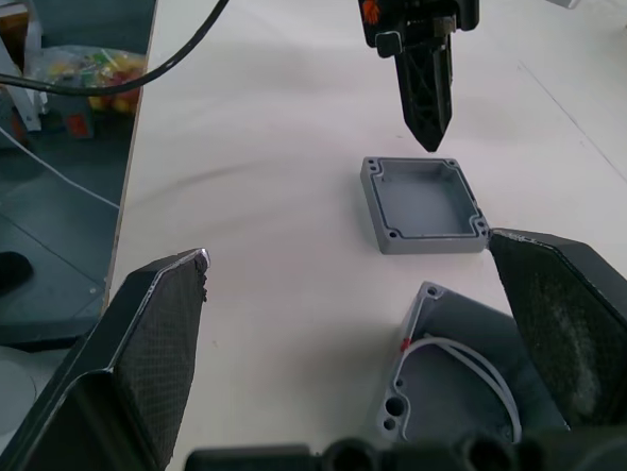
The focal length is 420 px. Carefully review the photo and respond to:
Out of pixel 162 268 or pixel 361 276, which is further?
pixel 361 276

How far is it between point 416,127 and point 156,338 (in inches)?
8.68

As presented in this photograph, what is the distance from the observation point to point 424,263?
25.6cm

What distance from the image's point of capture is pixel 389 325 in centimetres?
22.2

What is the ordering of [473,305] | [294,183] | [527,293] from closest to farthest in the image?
[527,293] < [473,305] < [294,183]

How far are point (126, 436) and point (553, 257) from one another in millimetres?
78

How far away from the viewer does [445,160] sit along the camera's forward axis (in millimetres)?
304

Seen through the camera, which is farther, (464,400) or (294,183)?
(294,183)

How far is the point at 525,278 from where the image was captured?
0.281ft

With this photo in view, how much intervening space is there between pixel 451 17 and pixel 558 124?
25.4cm

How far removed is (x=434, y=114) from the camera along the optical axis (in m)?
0.243

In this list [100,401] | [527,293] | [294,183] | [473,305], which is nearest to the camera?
[100,401]

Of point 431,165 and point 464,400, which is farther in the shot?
point 431,165

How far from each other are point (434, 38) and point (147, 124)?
204 mm

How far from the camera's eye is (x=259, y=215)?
26.1 centimetres

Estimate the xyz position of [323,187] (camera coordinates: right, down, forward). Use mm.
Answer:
(7, -33, 285)

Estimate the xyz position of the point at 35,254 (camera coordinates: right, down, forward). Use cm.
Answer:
(-67.9, 4.7, 100.5)

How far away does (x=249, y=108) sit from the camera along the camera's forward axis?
0.331 m

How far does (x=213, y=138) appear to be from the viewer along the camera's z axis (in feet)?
0.989

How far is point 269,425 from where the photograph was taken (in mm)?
180

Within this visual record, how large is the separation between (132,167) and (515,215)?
0.888 feet

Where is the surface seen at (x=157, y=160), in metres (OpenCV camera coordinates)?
(-0.105, -0.051, 0.280)
